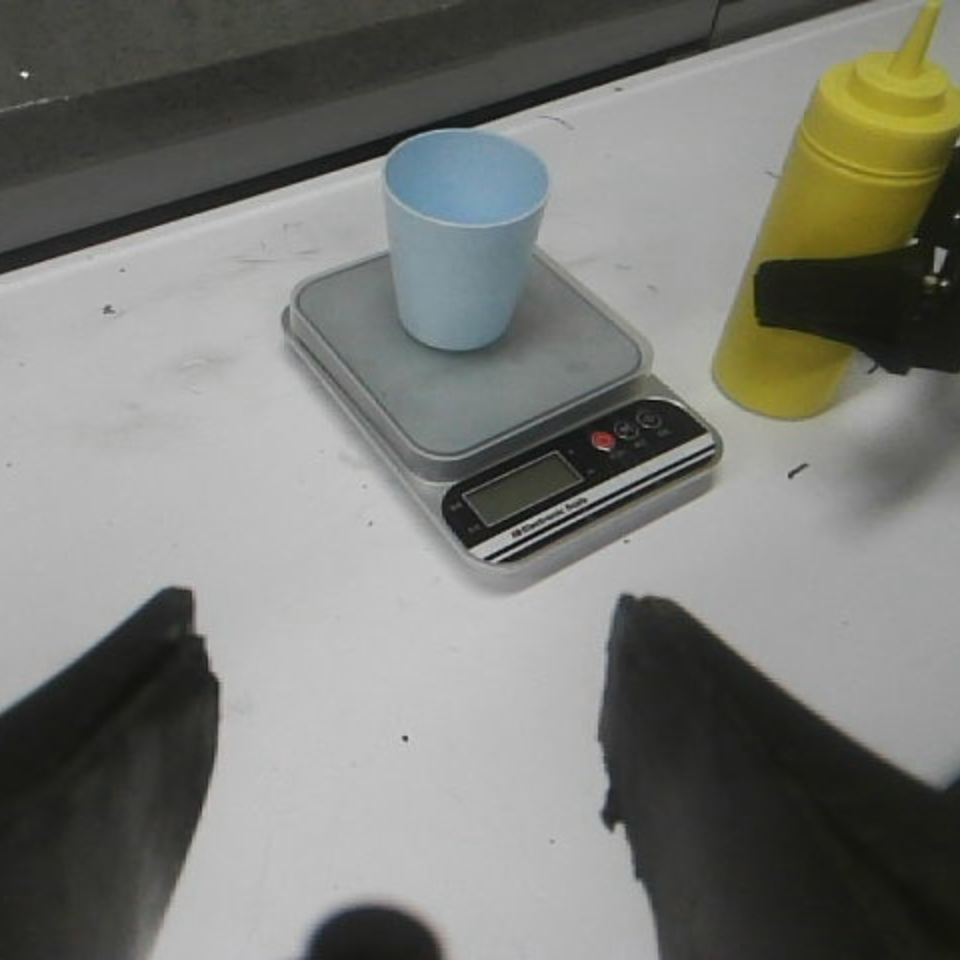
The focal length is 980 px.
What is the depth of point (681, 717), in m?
0.093
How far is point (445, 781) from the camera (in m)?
0.369
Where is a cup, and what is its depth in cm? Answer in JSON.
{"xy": [467, 191], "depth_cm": 46.5}
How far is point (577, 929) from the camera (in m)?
0.336
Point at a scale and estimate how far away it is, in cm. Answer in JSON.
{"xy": [537, 445], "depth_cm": 45.8}
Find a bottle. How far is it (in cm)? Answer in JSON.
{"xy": [885, 119], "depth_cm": 39.7}
